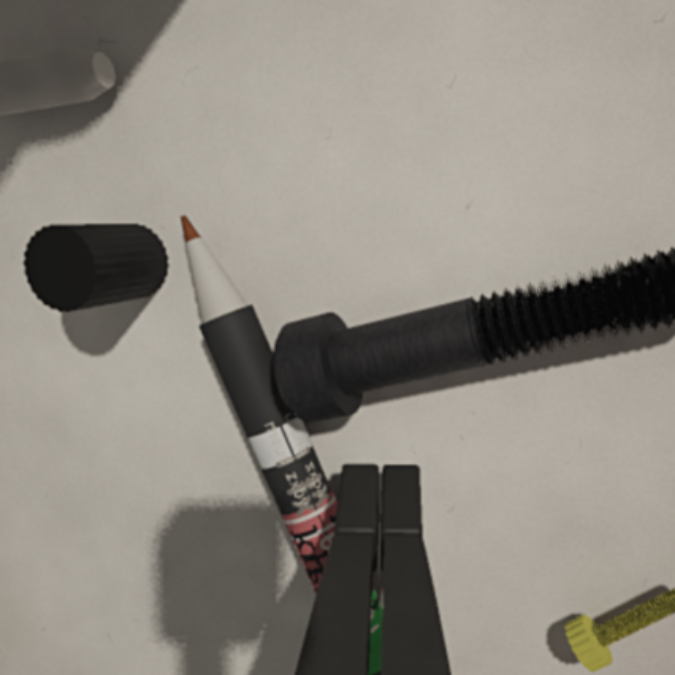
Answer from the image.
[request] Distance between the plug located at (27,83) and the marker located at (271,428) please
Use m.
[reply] ~0.105m
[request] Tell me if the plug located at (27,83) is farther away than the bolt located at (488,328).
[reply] yes
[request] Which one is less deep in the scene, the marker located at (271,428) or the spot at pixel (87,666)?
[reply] the marker located at (271,428)
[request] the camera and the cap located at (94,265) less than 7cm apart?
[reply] no
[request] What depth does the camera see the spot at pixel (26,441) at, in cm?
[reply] ~20.0cm
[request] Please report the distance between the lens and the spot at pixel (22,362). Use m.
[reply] ~0.195m
